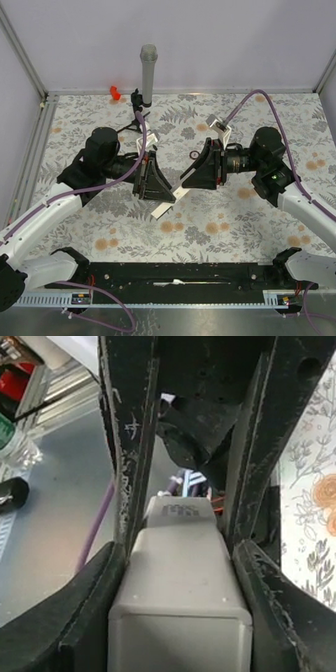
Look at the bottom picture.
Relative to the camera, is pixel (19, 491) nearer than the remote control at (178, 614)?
Nope.
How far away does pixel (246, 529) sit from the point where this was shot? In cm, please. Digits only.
18
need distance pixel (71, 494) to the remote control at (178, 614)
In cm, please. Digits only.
71
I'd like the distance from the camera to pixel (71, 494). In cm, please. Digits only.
80
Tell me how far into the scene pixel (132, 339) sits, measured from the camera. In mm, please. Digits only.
157
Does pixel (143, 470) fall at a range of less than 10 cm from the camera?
Nope.
